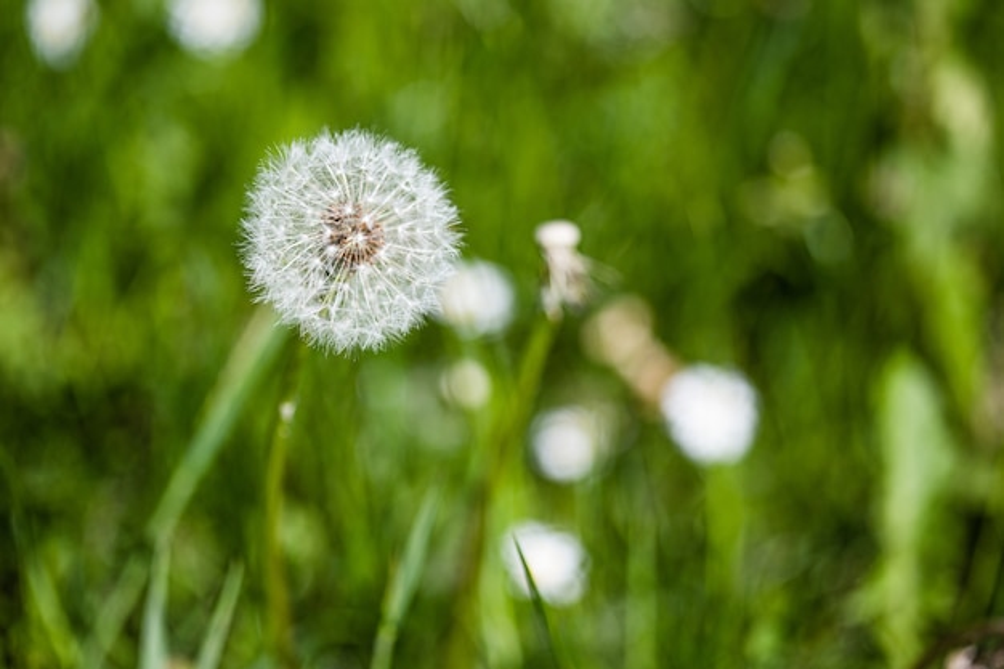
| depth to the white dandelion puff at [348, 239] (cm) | 38.1 |
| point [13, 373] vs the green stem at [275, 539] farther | point [13, 373] |
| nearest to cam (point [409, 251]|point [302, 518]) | point [409, 251] |
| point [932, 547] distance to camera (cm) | 56.8 |
